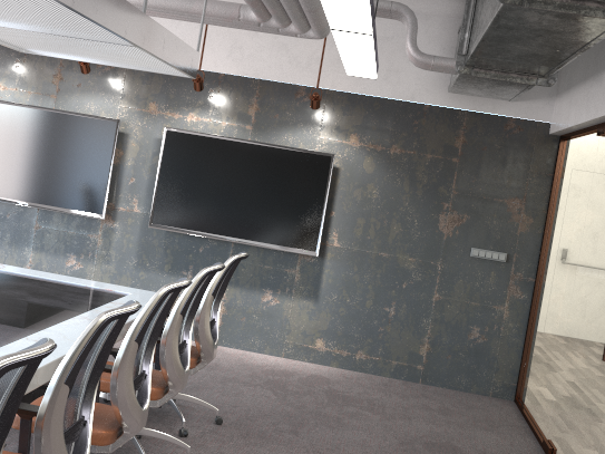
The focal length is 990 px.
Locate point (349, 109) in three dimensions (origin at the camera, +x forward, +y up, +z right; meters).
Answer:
(9.15, 1.08, 0.43)

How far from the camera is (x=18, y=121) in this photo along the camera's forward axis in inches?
366

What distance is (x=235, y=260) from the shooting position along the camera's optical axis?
622 centimetres

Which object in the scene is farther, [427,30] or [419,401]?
[427,30]

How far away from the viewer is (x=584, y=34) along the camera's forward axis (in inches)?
204

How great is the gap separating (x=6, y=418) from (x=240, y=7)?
16.7 ft

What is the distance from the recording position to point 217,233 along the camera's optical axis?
9.17m

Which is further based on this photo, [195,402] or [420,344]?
[420,344]

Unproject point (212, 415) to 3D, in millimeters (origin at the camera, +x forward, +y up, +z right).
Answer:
(6765, -1286, -618)

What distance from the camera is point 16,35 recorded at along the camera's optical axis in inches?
248

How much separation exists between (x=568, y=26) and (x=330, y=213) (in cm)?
439

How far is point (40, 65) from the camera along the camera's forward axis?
938 centimetres

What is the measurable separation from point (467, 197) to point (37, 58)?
4.29 m

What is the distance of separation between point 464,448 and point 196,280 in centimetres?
280

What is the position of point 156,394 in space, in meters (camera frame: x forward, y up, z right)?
(5.31, -0.90, -0.79)

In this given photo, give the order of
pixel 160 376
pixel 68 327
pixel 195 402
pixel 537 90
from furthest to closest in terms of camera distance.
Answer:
pixel 537 90, pixel 195 402, pixel 160 376, pixel 68 327

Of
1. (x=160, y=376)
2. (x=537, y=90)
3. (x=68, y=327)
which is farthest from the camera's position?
(x=537, y=90)

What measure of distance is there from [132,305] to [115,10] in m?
2.09

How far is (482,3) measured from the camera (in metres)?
6.27

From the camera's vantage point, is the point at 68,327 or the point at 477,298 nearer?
the point at 68,327

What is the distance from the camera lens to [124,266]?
9.39 m

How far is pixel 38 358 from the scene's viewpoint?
2557mm

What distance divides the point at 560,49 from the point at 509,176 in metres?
3.33
